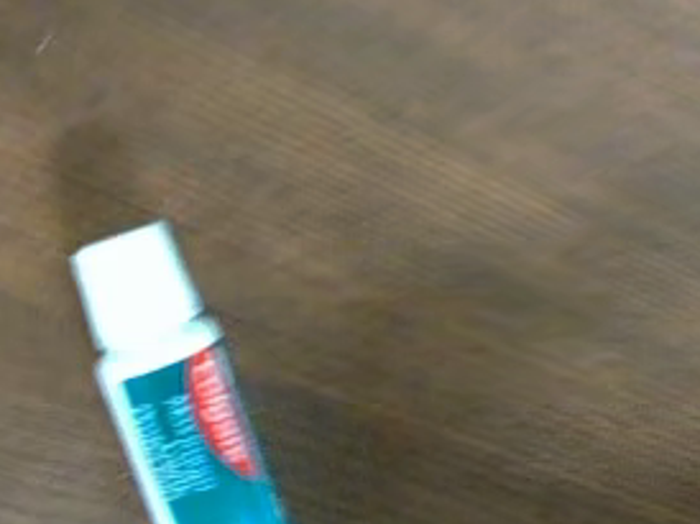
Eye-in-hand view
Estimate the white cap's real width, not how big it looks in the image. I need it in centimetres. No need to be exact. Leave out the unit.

2

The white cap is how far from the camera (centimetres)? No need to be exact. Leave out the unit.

14

